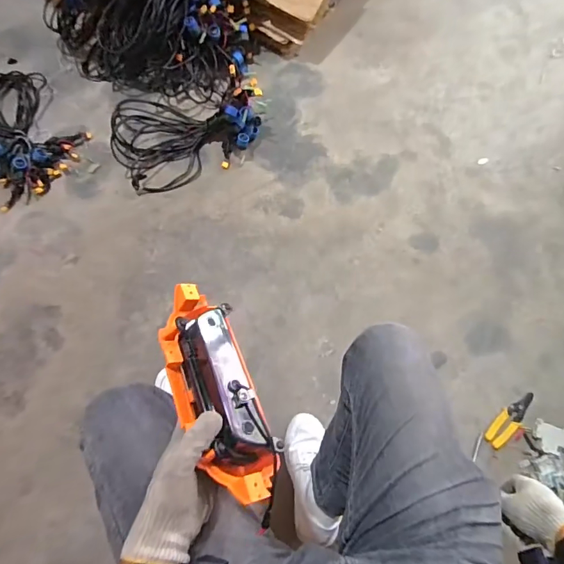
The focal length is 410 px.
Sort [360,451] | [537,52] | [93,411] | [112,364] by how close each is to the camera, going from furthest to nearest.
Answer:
[537,52]
[112,364]
[360,451]
[93,411]

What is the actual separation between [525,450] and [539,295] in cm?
39.4

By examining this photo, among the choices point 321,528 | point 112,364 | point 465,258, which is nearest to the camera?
point 321,528

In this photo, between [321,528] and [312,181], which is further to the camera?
[312,181]

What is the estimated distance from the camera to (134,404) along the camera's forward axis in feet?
1.63

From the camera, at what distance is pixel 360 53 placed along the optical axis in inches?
49.62

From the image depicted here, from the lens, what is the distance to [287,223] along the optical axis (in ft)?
3.59

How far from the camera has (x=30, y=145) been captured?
3.754 ft

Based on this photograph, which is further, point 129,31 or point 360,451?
point 129,31

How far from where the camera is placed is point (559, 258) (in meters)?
1.05

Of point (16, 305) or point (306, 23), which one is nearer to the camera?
point (16, 305)

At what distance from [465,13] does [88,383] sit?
1530 mm

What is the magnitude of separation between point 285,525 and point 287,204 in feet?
2.49

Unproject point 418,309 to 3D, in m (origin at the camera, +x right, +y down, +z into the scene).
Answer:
(0.332, 0.067, 0.990)

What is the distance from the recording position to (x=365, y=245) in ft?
3.51

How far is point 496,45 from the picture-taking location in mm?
1223

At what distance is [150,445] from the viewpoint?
47.9cm

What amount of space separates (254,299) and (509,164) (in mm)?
792

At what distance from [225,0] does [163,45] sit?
0.671 ft

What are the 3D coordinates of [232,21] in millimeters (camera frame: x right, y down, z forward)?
(-137, -721, 1161)

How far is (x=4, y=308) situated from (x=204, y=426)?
856 mm

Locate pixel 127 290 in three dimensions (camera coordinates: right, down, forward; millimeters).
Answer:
(-380, 23, 1037)

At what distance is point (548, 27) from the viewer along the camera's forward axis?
1.33 m
